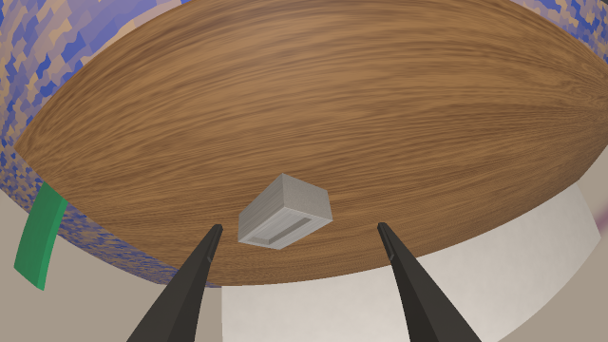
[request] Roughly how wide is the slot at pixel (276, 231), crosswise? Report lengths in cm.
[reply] roughly 2.6 cm
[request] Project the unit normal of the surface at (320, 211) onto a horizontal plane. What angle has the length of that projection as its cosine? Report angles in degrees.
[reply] roughly 1°
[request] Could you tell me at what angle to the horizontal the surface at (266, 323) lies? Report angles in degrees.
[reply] roughly 90°
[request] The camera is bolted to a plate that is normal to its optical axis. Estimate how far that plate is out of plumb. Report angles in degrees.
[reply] roughly 38°
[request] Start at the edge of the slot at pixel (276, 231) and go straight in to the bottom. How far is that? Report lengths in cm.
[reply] roughly 0.6 cm
